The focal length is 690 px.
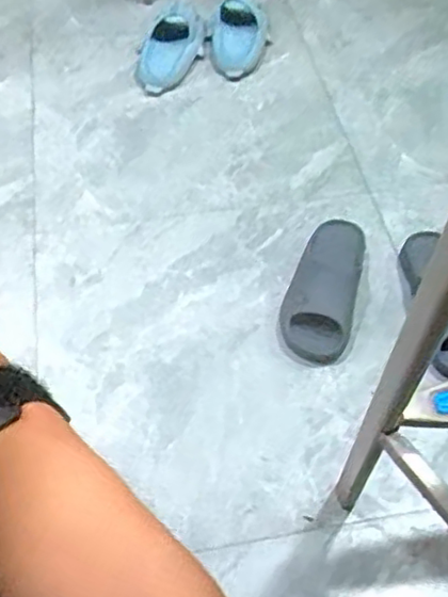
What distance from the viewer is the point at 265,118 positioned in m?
1.365

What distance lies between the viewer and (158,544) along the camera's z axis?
22.7 centimetres

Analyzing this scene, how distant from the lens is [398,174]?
1254 millimetres

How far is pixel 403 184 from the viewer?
1199mm

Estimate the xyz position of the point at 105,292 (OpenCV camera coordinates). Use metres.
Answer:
(-0.186, -0.008, 1.090)

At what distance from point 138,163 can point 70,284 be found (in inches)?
12.40

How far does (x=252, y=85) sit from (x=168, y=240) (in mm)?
448

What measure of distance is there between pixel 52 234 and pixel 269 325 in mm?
396

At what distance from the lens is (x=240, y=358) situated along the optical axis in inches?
39.61

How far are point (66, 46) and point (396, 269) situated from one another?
2.899ft

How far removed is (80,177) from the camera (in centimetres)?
128.7

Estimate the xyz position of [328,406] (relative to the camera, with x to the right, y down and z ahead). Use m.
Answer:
(0.146, 0.152, 0.953)

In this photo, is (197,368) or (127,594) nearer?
(127,594)

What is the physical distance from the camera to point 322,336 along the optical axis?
1.007 meters

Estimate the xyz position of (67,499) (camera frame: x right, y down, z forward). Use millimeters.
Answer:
(-54, 69, 236)

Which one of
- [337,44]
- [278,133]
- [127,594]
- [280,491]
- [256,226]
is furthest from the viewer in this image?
[337,44]

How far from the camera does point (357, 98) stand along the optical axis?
139.0 centimetres

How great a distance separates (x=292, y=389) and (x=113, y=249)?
1.289 ft

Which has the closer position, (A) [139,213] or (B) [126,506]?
(B) [126,506]

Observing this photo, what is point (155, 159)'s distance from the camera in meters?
1.320

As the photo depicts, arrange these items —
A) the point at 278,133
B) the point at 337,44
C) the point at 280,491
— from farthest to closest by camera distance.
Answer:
the point at 337,44 → the point at 278,133 → the point at 280,491

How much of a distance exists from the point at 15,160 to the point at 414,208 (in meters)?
0.727

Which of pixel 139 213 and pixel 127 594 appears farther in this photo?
pixel 139 213
